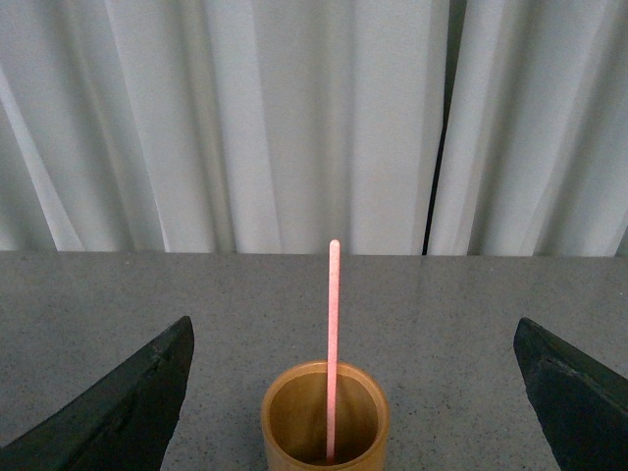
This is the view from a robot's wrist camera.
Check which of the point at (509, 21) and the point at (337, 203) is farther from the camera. the point at (337, 203)
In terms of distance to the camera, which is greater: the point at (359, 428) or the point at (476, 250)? the point at (476, 250)
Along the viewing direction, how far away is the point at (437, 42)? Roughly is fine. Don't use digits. forty-nine centimetres
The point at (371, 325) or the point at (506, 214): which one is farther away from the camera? the point at (506, 214)
